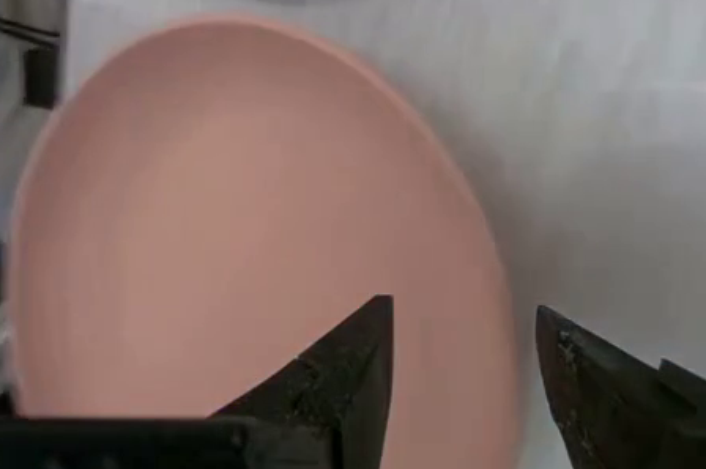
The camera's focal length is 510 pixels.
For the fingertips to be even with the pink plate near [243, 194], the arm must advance 0.06 m.
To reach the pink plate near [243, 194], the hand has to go left.
